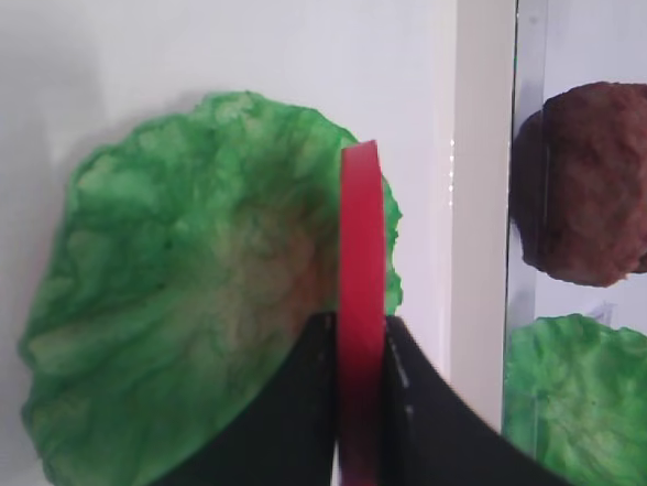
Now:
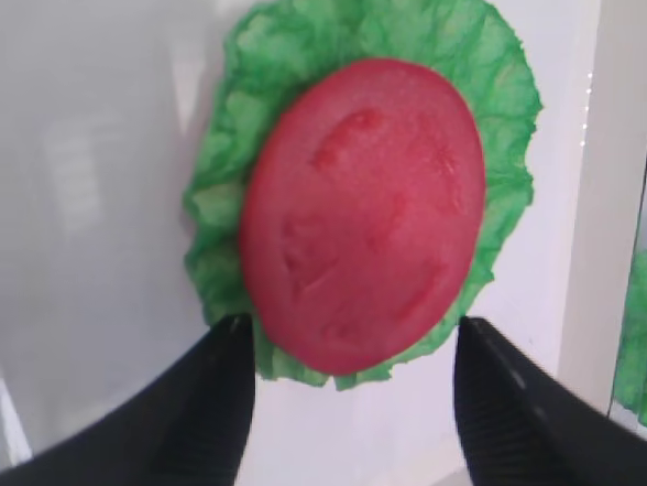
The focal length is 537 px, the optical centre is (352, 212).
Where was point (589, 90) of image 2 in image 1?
[451, 188]
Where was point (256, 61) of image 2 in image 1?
[101, 200]
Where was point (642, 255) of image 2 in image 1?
[516, 332]
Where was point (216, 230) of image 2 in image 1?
[56, 379]
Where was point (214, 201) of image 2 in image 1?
[54, 345]
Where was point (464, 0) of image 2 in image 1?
[318, 127]
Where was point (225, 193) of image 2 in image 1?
[67, 333]
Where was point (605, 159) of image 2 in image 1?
[471, 249]
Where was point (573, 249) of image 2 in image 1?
[452, 335]
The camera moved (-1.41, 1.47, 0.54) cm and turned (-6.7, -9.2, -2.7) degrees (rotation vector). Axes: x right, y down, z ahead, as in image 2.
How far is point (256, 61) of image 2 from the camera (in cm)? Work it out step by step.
Same point in image 1: (101, 200)
Lens distortion: small
Without the rotation = (101, 200) rotated by (6.7, 9.2, 2.7) degrees = (200, 130)
Shift in y = 130 - 61 = 69 px
Pixels from centre = 130 - 212 = -82 px
Depth = (focal length * move down - pixels from centre * move ahead) / shift = (537 * 1.47 - (-82) * 0.54) / 69 = (789.39 - (-44.28)) / 69 = 833.67 / 69 = 12.1 cm
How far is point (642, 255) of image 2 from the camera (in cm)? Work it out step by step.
Same point in image 1: (516, 332)
Lens distortion: small
Without the rotation = (516, 332) rotated by (6.7, 9.2, 2.7) degrees = (607, 283)
Shift in x = 607 - 642 = -35 px
Pixels from centre = 607 - 352 = 255 px
Depth = (focal length * move right - pixels from centre * move ahead) / shift = (537 * (-1.41) - 255 * 0.54) / (-35) = (-757.17 - 137.7) / (-35) = -894.87 / (-35) = 25.6 cm
